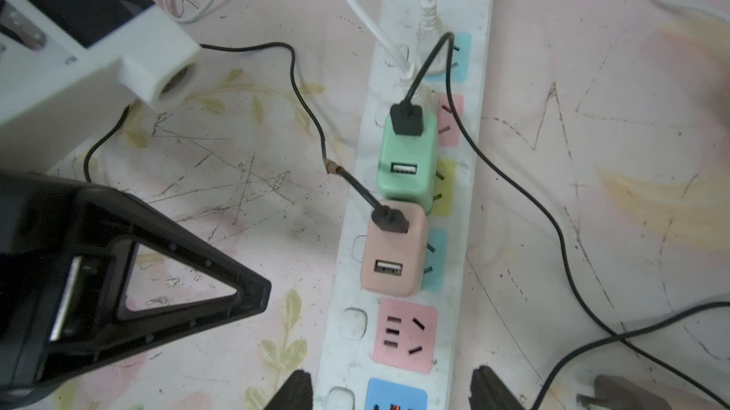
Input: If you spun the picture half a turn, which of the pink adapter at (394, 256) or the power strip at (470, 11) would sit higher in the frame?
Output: The pink adapter
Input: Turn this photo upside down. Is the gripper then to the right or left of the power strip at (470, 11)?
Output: Right
